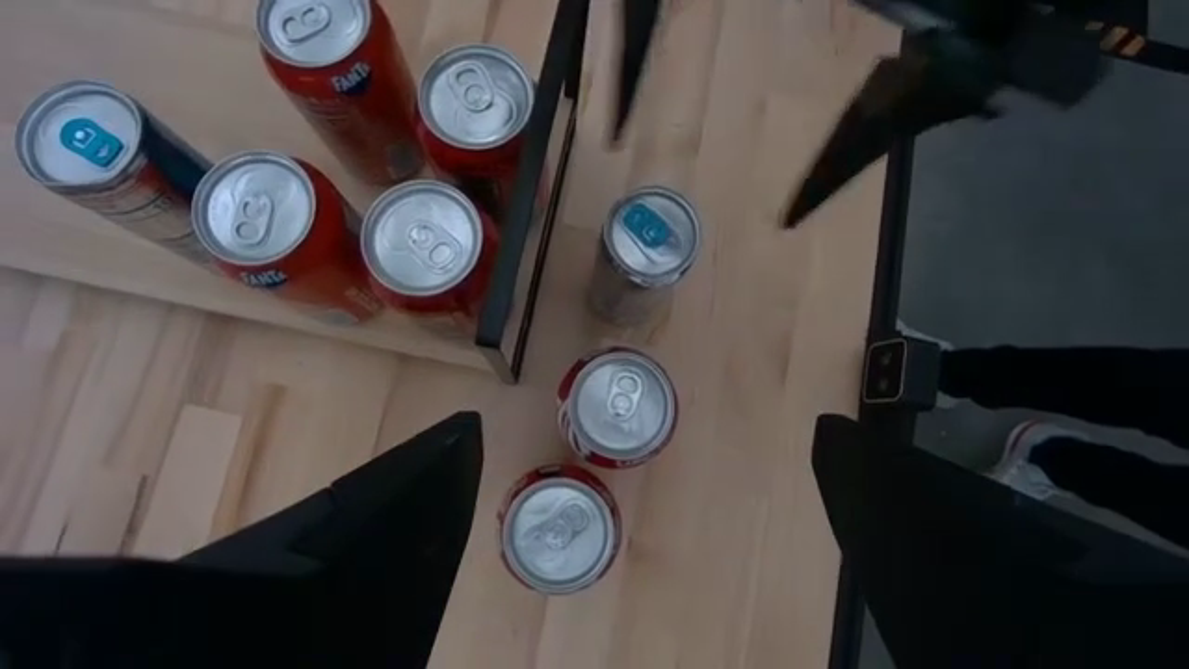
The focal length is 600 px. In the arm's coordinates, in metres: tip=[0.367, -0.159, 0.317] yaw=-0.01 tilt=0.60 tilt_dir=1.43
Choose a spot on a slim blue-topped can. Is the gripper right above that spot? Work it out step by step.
Slim blue-topped can: at (645, 251)
Going straight down, the gripper lands at: (584, 476)
Gap right in the image ≈ 0.031 m
Gap up in the image ≈ 0.115 m
Image right, in the arm's axes = (cos(yaw), sin(yaw)) = (cos(-0.01), sin(-0.01)) = (1.000, -0.010)
Image up, in the arm's axes = (-sin(yaw), cos(yaw)) = (0.010, 1.000)
Move = gap right × image right + gap up × image up = 0.031 × (1.000, -0.010) + 0.115 × (0.010, 1.000) = (0.032, 0.115) m
Goal = tip + move = (0.367, -0.159) + (0.032, 0.115) = (0.399, -0.044) m
Distance to move = √(0.032² + 0.115²) = 0.119 m
Lined up (within 0.02 m)? 0.119 ≥ 0.02, so no
